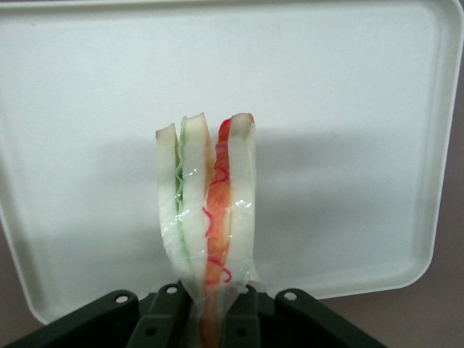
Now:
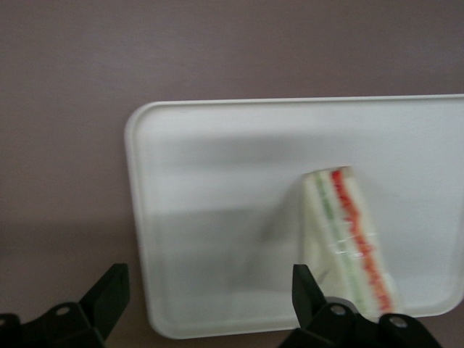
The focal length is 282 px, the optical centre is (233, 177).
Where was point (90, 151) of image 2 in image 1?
out of view
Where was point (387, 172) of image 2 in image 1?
[320, 104]
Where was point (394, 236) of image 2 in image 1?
[340, 190]
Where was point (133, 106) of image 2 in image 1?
out of view
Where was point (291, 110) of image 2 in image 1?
[179, 21]
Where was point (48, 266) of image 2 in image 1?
out of view
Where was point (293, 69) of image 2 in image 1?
out of view
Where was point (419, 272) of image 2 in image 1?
[376, 234]
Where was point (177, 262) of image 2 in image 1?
[58, 235]
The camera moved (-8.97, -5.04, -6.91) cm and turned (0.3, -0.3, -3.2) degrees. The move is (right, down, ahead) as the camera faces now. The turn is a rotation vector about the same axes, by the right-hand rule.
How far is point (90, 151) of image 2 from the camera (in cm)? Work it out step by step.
In image 1: out of view, so can't triangulate
Depth by eye ~ 27.3 cm
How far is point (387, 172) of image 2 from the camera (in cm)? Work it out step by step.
In image 1: (320, 104)
Lens distortion: small
With the camera's turn undone = (320, 104) rotated by (-0.3, 0.3, 3.2) degrees = (325, 110)
Shift in x = 325 - 387 = -62 px
Pixels from centre = 325 - 233 = 92 px
Depth = (focal length * move right - pixels from centre * move ahead) / shift = (282 * (-8.97) - 92 * (-6.91)) / (-62) = (-2529.54 - (-635.72)) / (-62) = -1893.82 / (-62) = 30.5 cm
